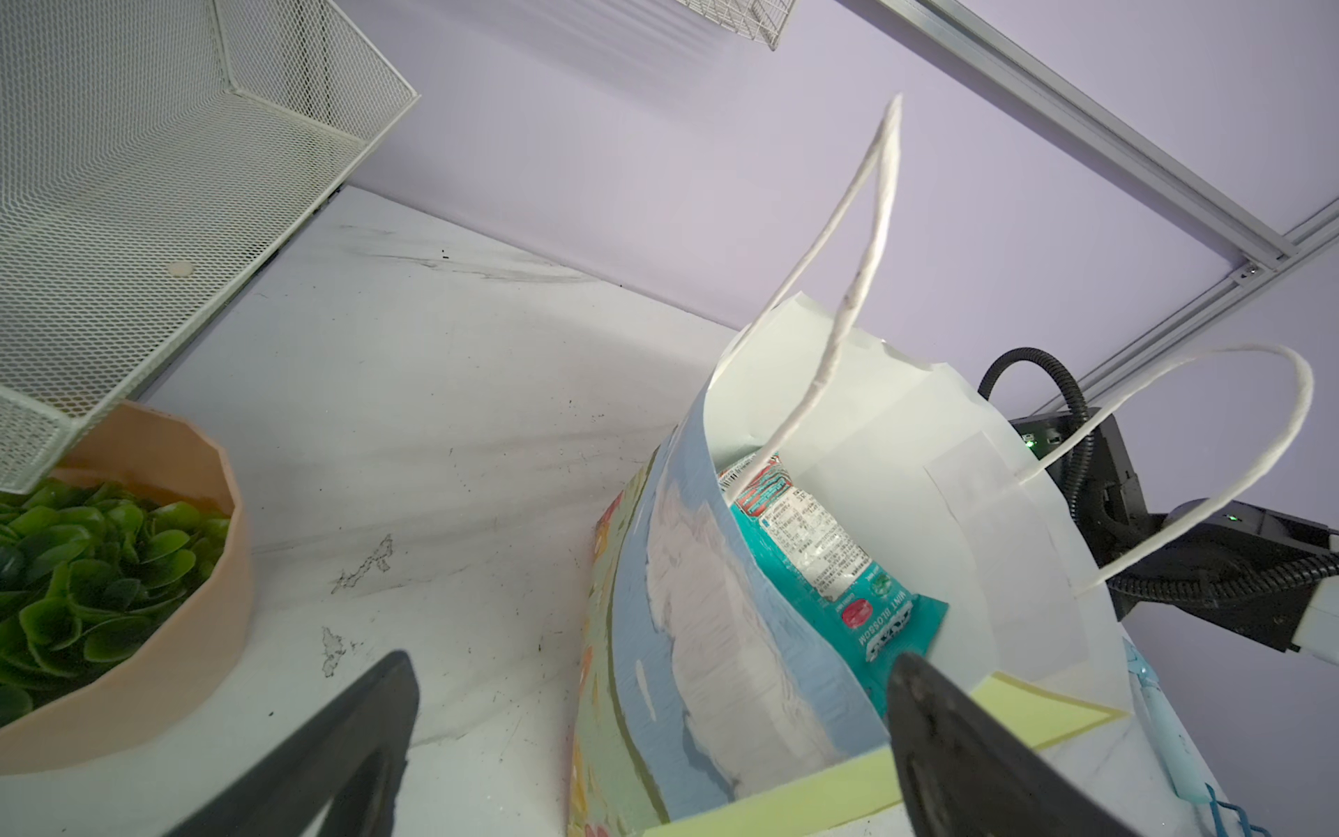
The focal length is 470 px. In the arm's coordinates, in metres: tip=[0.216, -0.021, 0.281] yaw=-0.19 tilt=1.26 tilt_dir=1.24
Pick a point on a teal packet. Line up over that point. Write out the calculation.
Teal packet: at (818, 551)
Where the gripper would land: (477, 820)
Offset right in the image ≈ 0.144 m
Offset up in the image ≈ 0.106 m
Image right, in the arm's axes = (cos(yaw), sin(yaw)) = (cos(-0.19), sin(-0.19)) = (0.982, -0.189)
Image up, in the arm's axes = (-sin(yaw), cos(yaw)) = (0.189, 0.982)
Move = offset right × image right + offset up × image up = 0.144 × (0.982, -0.189) + 0.106 × (0.189, 0.982) = (0.161, 0.077) m
New position = tip + move = (0.216, -0.021) + (0.161, 0.077) = (0.377, 0.056) m
Distance to move = √(0.161² + 0.077²) = 0.178 m
Lined up before the move (within 0.02 m)? 0.178 ≥ 0.02, so no
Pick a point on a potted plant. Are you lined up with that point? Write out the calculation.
Potted plant: at (145, 580)
Where the gripper would land: (477, 820)
Offset right in the image ≈ -0.171 m
Offset up in the image ≈ 0.063 m
Image right, in the arm's axes = (cos(yaw), sin(yaw)) = (cos(-0.19), sin(-0.19)) = (0.982, -0.189)
Image up, in the arm's axes = (-sin(yaw), cos(yaw)) = (0.189, 0.982)
Move = offset right × image right + offset up × image up = -0.171 × (0.982, -0.189) + 0.063 × (0.189, 0.982) = (-0.156, 0.094) m
New position = tip + move = (0.216, -0.021) + (-0.156, 0.094) = (0.060, 0.073) m
Distance to move = √((-0.156)² + 0.094²) = 0.182 m
Lined up (within 0.02 m)? 0.182 ≥ 0.02, so no
